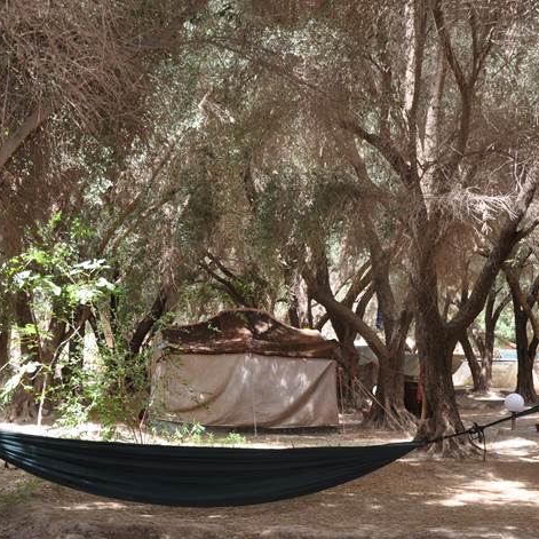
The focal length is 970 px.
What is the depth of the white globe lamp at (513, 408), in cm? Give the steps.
Opposite edges: (505, 396), (515, 427)
True size ≈ 32.9 cm
Size in the image = √((515 - 505)² + (427 - 396)²) = 33 px
Depth = focal length × true size / size in the image = 970 × 32.9 / 33 = 967.1 cm
